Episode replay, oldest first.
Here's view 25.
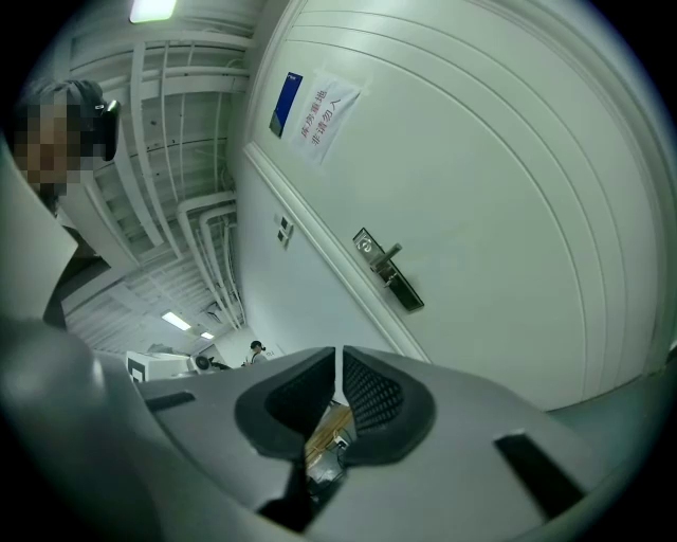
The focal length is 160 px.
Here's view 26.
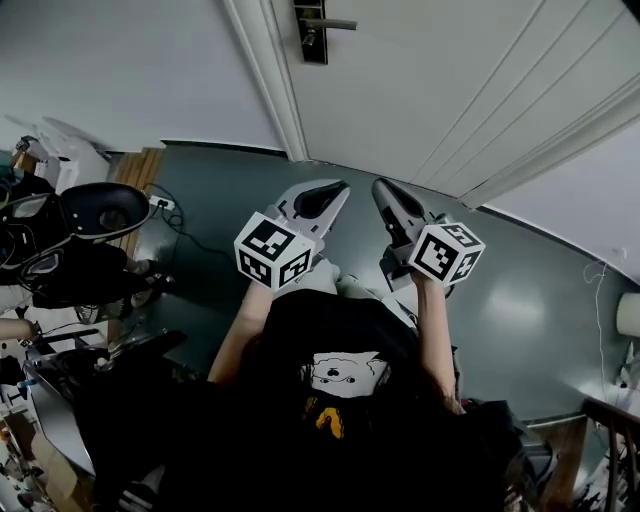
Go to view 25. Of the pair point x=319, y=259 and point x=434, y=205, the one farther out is point x=319, y=259.
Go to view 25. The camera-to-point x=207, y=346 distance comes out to 379 cm.
